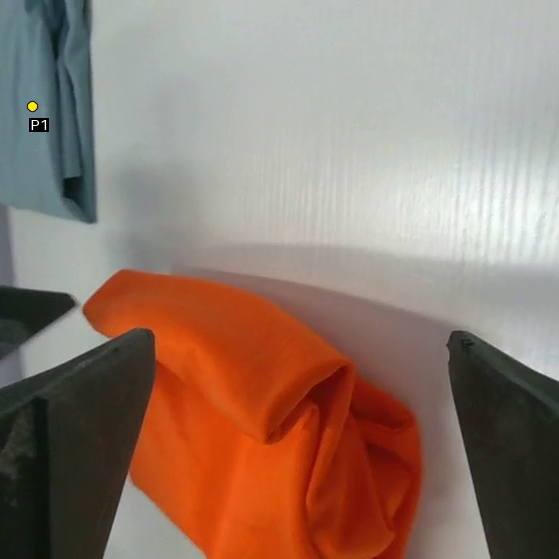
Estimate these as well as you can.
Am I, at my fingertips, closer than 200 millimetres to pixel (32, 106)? nope
